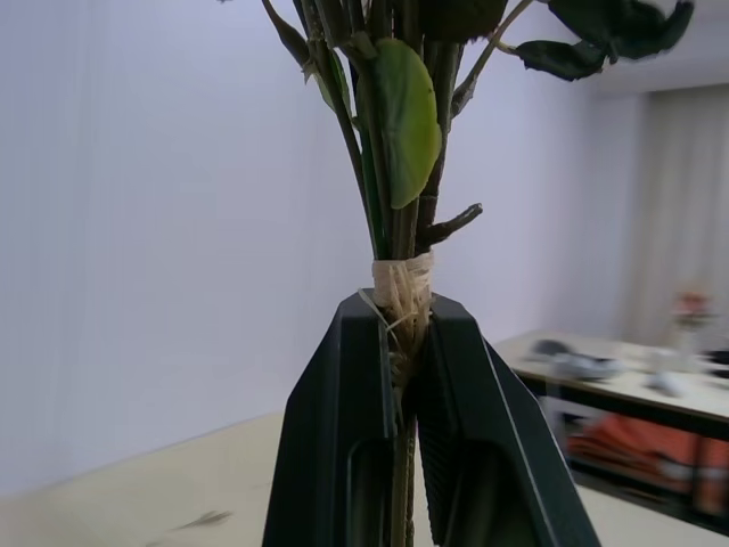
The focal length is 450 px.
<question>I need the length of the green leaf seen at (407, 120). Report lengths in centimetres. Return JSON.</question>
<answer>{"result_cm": 2.5}</answer>
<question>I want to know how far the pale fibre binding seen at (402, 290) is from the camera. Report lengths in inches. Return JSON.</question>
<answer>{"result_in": 3.1}</answer>
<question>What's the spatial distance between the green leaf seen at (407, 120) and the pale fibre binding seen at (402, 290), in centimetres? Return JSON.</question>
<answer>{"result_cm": 2.9}</answer>
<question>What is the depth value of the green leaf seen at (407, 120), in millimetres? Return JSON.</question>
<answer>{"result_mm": 75}</answer>
